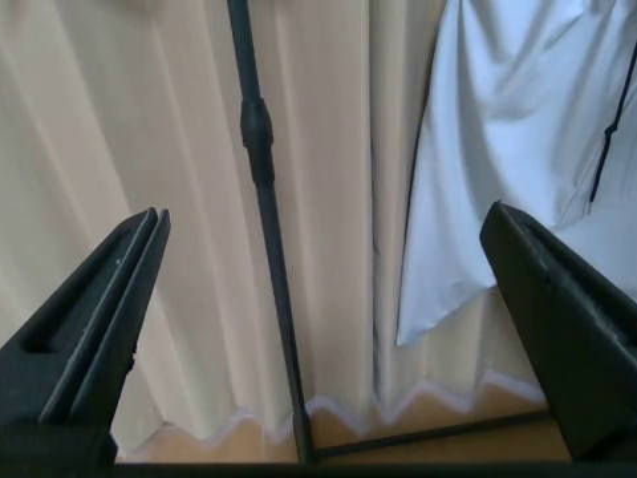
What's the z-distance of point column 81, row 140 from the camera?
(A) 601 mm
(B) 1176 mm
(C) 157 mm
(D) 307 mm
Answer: A
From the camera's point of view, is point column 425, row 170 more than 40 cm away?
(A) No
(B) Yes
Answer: B
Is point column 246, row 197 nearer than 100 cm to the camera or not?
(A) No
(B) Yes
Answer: B
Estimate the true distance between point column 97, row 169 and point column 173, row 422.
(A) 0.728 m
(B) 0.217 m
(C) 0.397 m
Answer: A
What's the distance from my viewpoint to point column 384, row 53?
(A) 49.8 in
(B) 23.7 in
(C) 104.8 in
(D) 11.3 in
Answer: B
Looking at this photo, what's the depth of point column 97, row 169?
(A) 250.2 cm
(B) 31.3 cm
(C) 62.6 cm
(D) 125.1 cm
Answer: C
